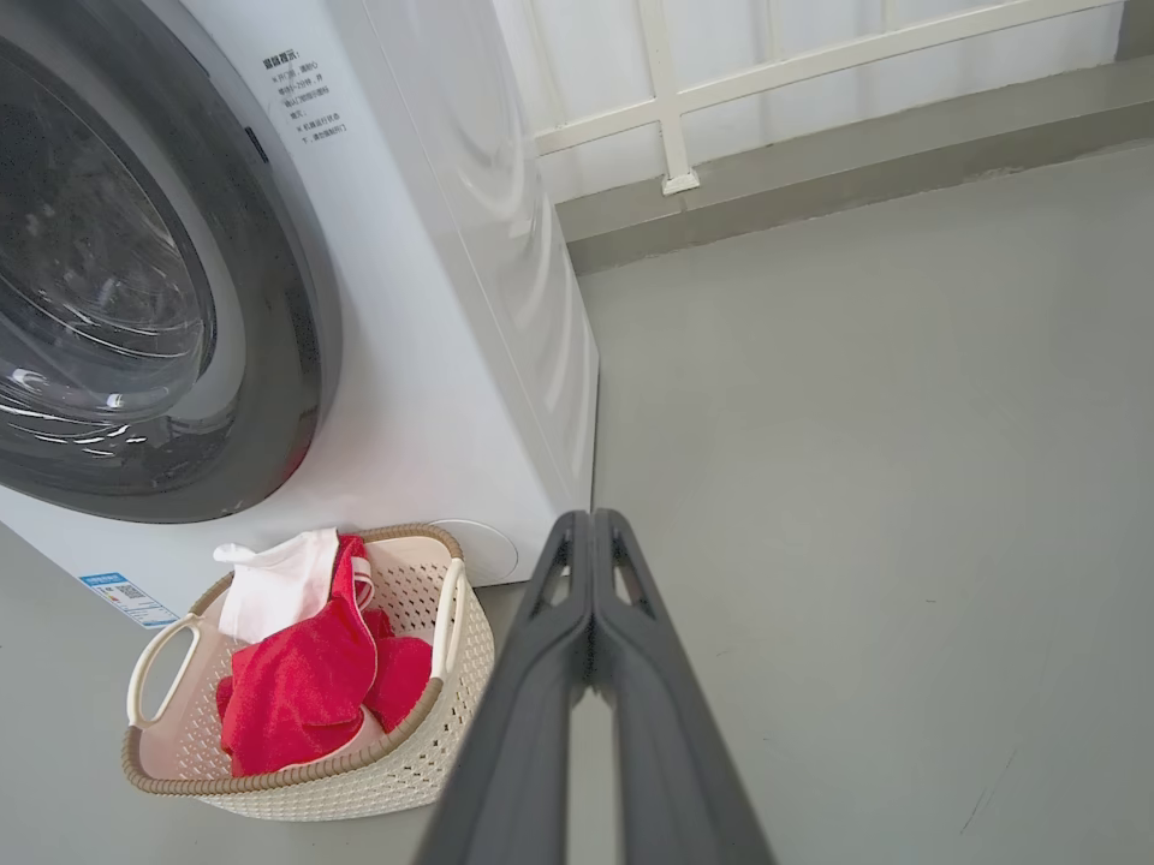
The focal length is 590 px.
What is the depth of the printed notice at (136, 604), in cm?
70.5
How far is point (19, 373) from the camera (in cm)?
51.2
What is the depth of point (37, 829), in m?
0.608
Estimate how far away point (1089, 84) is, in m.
1.042
